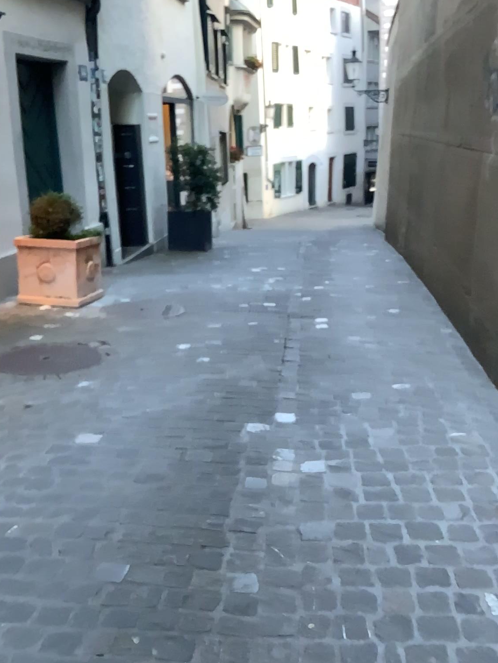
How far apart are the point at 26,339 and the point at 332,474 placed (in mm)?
2736

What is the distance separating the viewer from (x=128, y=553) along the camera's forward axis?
7.23ft

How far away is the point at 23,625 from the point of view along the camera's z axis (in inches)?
73.2

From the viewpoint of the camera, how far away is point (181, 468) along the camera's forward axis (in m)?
2.82

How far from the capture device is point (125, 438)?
311 centimetres

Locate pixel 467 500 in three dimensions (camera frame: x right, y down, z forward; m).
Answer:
(0.77, 0.59, 2.47)

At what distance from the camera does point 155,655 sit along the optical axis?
1753mm

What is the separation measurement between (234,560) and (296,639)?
414mm

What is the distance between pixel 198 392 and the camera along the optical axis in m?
3.71

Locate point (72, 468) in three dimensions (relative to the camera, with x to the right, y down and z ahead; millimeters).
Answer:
(-702, 545, 2806)

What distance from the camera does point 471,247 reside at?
4259 millimetres

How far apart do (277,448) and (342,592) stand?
106 cm

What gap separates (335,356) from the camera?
431 centimetres

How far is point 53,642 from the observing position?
1797mm

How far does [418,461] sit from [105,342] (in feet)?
8.19

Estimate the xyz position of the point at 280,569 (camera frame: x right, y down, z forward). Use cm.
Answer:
(9, 72, 214)

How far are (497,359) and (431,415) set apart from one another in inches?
17.6
